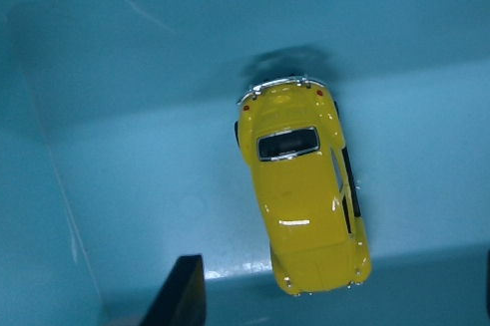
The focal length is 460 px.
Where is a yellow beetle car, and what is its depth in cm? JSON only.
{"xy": [289, 136], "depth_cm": 19.4}
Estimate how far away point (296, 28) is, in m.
0.209
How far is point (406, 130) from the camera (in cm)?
22.4
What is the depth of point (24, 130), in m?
0.214
